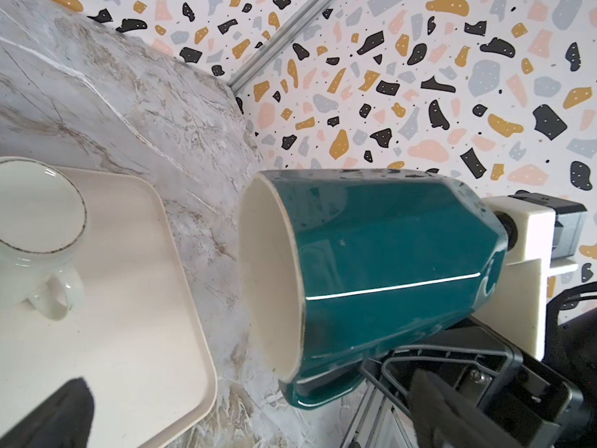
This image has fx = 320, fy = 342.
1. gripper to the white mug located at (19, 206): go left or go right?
left
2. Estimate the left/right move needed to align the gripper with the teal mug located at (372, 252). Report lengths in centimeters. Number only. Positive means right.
4.1
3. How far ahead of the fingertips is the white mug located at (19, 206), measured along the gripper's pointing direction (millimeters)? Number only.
133
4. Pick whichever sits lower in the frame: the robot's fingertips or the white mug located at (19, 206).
the robot's fingertips
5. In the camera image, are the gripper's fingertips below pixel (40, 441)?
no
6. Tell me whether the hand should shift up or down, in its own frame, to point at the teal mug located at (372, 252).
up
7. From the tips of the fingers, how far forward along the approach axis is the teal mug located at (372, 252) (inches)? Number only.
1.2
